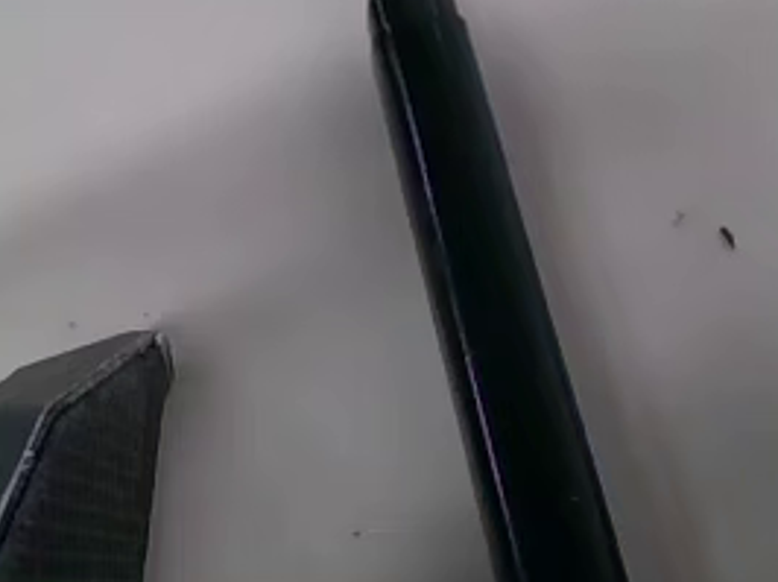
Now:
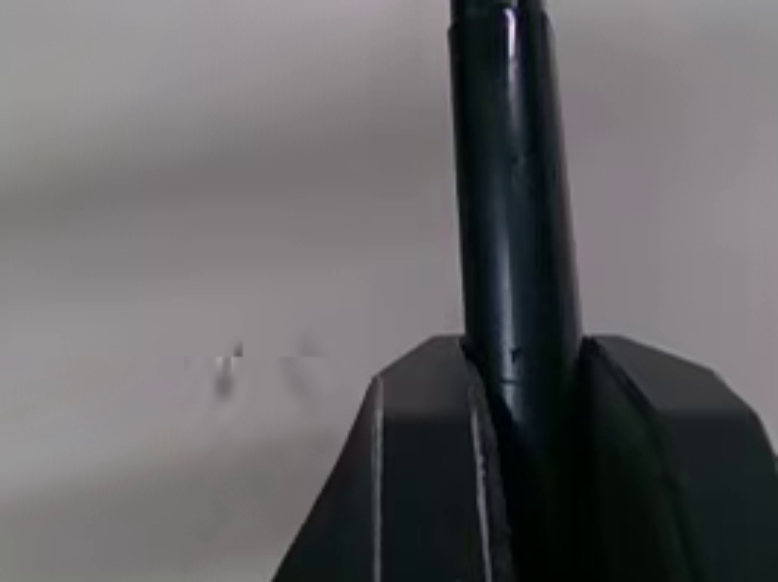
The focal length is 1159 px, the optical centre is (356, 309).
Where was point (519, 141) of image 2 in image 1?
moved
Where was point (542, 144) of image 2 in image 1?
moved
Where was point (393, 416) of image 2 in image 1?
on the gripper
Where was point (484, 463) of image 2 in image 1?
on the gripper
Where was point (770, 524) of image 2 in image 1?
on the gripper
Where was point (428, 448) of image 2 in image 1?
on the gripper
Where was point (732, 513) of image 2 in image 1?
on the gripper
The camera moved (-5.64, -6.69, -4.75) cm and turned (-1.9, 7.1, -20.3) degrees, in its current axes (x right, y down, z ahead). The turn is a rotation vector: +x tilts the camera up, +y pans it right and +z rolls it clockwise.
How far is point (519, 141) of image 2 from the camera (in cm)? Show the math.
In image 1: it moved, so can't triangulate
Depth ≈ 9.7 cm
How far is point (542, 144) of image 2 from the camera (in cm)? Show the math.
In image 1: it moved, so can't triangulate
Depth ≈ 9.8 cm
